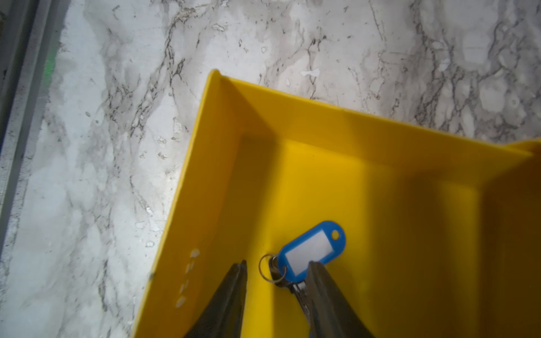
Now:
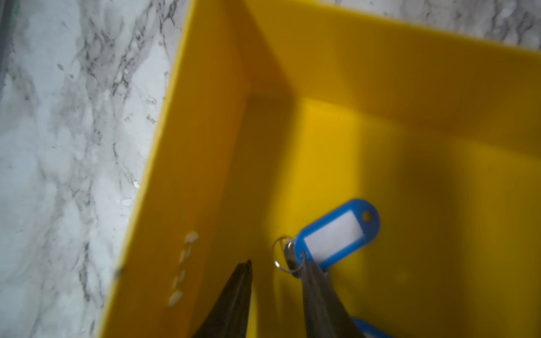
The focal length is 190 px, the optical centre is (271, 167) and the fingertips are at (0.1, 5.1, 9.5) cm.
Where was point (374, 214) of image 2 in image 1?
[341, 232]
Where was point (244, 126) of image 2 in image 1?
[237, 160]
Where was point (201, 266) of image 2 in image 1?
[202, 277]
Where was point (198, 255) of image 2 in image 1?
[198, 269]
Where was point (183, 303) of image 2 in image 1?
[186, 306]
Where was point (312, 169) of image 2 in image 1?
[292, 194]
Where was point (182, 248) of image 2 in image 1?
[188, 261]
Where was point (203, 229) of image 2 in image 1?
[203, 247]
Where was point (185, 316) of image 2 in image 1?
[186, 316]
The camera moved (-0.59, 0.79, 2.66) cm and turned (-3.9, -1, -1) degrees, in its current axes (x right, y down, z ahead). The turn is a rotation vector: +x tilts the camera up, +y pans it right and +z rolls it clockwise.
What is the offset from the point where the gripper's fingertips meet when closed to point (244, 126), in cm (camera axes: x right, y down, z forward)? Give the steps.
Match in image 1: (237, 160)
Lens distortion: small, but non-square pixels can throw off triangulation
Depth: about 11.2 cm
Right of the camera = (x - centre x) * depth / focal length = (244 - 271) * 11.2 / 190 = -1.6 cm
Down from the camera = (y - centre y) * depth / focal length = (126 - 167) * 11.2 / 190 = -2.4 cm
From the fingertips = (right, down, depth) - fingertips = (-1.6, -2.4, 11.2) - (0.1, 5.1, 9.5) = (-1.7, -7.5, 1.7) cm
Between the fingers? no
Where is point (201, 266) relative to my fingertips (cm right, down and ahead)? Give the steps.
Match in image 1: (202, 277)
Lens distortion: small
Corrected for the turn = (202, 277) rotated by (3.9, 1, 1) degrees = (206, 259)
Shift in y = 259 - 266 = -7 px, too small to triangulate
Depth: about 10.0 cm
Right of the camera: about -3.7 cm
Down from the camera: about 4.9 cm
From the fingertips = (right, down, depth) - fingertips = (-3.7, 4.9, 10.0) - (0.1, 5.1, 9.5) = (-3.8, -0.2, 0.5) cm
Between the fingers? maybe
